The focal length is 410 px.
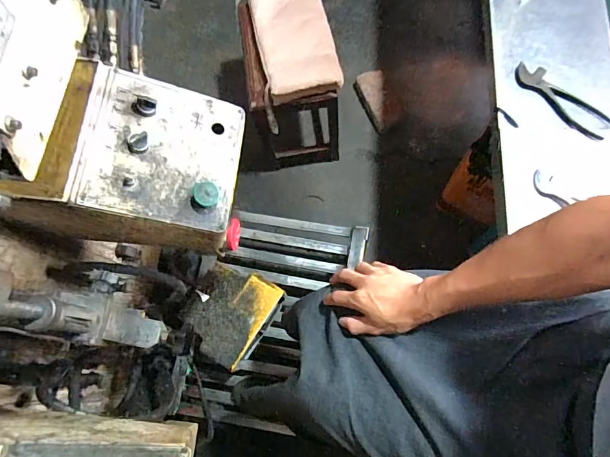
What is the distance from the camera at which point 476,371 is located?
0.522 metres

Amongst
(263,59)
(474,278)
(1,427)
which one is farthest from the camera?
(263,59)

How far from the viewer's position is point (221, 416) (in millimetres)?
1050

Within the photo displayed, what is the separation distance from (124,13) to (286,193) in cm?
84.2

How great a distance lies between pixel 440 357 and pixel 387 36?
1.592 metres

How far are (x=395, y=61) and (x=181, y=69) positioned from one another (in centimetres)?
91.2

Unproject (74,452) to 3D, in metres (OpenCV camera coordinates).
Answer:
(-0.293, 0.287, 0.517)

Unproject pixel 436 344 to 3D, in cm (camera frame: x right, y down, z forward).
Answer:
(18.4, 16.3, 55.2)

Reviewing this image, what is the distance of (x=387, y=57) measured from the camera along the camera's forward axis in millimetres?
1757

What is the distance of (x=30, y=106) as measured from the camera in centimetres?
43.1

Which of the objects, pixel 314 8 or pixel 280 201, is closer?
pixel 314 8

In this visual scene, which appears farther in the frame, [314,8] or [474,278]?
[314,8]

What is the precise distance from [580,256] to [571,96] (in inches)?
21.01

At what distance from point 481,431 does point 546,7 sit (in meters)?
0.817

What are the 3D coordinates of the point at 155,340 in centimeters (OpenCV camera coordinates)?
(-20.8, 15.7, 57.0)

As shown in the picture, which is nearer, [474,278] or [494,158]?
[474,278]

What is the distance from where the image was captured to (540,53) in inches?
30.88

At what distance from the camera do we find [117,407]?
107.9 cm

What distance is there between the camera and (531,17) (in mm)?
818

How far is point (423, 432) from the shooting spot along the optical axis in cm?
51.3

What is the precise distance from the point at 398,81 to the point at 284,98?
0.657 m

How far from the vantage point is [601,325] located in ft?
1.567

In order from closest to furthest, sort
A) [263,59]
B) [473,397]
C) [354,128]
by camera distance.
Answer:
[473,397]
[263,59]
[354,128]
